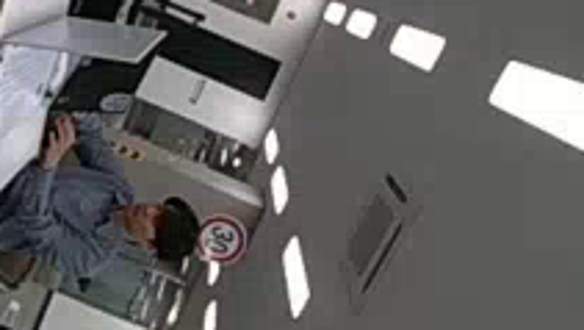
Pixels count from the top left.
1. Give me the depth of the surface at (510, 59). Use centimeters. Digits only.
375.3
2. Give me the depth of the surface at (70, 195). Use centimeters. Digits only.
190.4
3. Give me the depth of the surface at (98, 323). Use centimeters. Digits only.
1042.7
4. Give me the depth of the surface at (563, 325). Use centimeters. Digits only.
258.2
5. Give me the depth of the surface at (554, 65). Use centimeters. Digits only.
330.7
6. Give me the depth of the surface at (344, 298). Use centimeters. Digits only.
460.3
